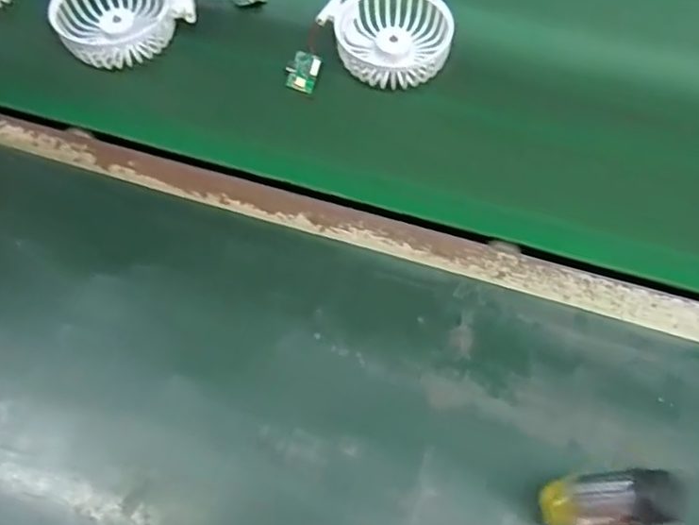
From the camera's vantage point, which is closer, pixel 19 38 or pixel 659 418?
pixel 659 418

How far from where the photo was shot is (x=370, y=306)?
15.64 inches

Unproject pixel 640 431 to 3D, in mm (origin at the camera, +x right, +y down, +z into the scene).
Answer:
(164, 95, 357)

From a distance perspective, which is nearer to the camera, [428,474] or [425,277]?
[428,474]

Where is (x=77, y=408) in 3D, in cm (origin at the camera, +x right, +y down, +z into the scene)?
(-15.8, 8.5, 38.6)

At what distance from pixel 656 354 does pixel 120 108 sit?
432mm

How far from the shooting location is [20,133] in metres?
0.48

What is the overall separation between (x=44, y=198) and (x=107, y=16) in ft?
0.58

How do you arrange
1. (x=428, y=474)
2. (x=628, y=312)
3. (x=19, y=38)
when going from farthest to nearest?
(x=19, y=38)
(x=628, y=312)
(x=428, y=474)

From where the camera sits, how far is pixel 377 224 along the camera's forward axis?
0.43 meters

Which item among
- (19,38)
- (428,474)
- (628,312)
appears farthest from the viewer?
(19,38)

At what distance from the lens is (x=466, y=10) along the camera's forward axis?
1.953 feet

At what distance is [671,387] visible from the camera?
36.7 cm

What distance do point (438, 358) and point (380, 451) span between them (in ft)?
0.21

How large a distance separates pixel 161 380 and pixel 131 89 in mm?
253

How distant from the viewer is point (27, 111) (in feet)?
1.68

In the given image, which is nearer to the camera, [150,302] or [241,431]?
[241,431]

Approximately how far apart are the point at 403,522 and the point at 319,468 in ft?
0.17

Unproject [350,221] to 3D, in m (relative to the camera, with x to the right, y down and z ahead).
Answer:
(0.001, -0.028, 0.438)

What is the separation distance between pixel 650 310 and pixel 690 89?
10.88 inches

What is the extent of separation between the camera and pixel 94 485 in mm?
363

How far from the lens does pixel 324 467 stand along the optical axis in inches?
14.14

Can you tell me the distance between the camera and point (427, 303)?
1.308 feet
